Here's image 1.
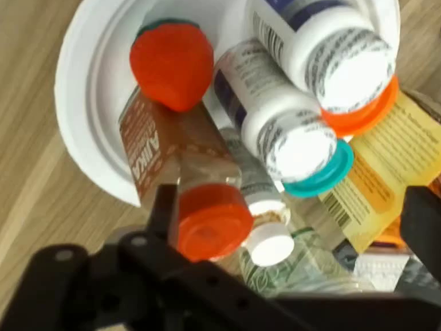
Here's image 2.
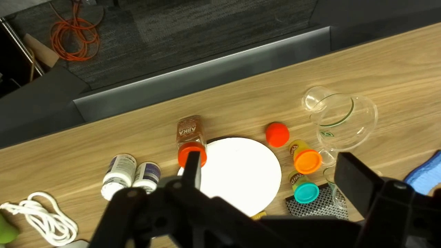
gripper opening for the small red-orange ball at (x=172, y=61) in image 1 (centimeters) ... 4
